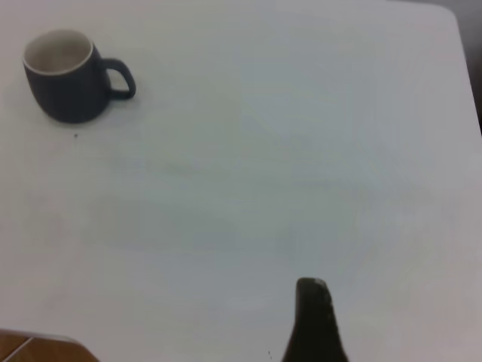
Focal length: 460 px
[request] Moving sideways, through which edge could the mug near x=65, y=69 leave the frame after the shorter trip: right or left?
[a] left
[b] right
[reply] a
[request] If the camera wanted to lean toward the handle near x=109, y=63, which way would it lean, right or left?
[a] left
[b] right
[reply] a
